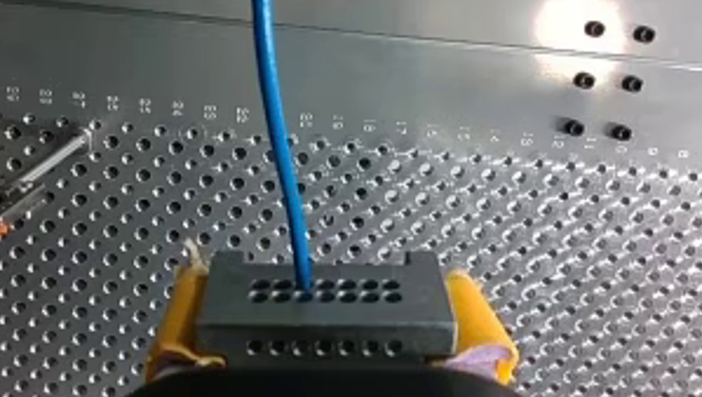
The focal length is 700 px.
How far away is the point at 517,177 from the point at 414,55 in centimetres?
10.6

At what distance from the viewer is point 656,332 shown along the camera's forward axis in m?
0.50

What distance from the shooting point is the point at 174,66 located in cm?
42.4

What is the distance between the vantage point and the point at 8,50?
41.5 cm

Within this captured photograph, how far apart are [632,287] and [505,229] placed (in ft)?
0.33

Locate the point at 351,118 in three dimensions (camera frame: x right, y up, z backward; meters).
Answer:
(0.000, 0.050, -0.441)

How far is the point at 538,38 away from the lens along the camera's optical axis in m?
0.43

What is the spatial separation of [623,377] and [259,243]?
0.894ft

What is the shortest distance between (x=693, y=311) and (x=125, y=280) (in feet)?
1.26

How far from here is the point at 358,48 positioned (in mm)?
427

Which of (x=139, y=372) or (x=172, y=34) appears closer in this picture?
(x=172, y=34)

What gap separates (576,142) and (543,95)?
0.04 meters

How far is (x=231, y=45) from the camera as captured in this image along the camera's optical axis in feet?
1.39

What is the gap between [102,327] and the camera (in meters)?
0.47

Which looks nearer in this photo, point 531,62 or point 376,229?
point 531,62

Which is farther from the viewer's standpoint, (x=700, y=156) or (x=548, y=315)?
(x=548, y=315)

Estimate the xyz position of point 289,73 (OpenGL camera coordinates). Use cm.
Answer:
(-3.7, 7.6, -43.0)

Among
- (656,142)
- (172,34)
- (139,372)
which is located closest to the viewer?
(172,34)

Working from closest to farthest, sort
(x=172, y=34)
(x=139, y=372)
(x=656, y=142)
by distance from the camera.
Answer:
(x=172, y=34) → (x=656, y=142) → (x=139, y=372)

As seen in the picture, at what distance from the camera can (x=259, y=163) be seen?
1.461 ft

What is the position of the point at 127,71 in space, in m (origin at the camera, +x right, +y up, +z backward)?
(-0.136, 0.077, -0.424)

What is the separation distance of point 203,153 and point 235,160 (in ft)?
0.07

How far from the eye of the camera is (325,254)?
470 mm
